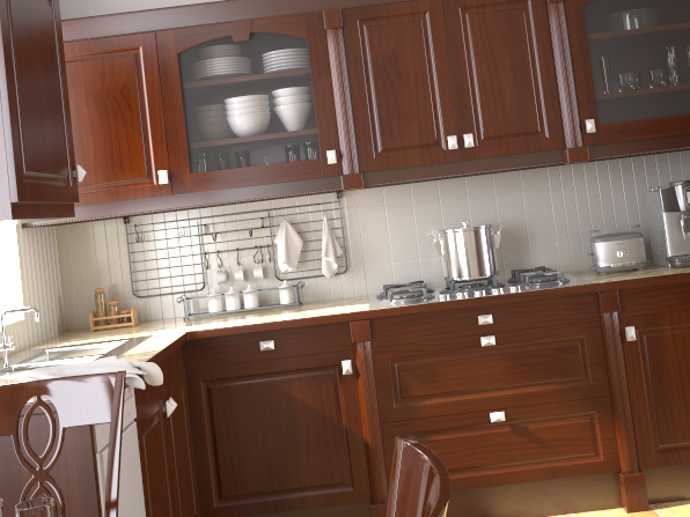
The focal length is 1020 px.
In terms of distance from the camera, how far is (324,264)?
4.25 metres

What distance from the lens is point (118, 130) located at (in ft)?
12.7

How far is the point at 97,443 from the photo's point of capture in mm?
2563

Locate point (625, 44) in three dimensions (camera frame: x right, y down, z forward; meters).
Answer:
(1.07, -0.81, 3.81)

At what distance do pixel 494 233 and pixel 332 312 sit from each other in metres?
0.91

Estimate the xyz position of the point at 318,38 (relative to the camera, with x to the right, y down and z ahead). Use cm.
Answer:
(-10, -83, 383)

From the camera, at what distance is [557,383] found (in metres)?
3.77

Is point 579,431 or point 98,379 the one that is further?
point 579,431

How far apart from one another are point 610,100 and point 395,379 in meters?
1.32

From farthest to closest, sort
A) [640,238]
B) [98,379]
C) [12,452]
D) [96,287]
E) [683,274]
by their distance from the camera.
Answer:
[96,287]
[640,238]
[683,274]
[12,452]
[98,379]

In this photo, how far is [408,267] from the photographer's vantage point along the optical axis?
170 inches

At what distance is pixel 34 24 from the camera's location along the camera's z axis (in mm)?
2773

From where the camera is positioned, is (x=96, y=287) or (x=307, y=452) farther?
(x=96, y=287)

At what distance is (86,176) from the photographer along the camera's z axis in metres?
3.87

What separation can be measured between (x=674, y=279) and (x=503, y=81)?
950 mm

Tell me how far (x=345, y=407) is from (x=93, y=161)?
1.32 metres

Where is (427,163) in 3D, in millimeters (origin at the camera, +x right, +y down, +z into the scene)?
(312, -357, 3846)

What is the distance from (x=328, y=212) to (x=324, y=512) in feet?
3.98

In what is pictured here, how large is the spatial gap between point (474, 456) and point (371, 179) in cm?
107

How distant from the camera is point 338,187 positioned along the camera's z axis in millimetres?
3874

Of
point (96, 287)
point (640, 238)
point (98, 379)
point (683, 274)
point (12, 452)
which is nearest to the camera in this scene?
point (98, 379)

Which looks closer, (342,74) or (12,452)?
(12,452)

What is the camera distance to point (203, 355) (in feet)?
12.4
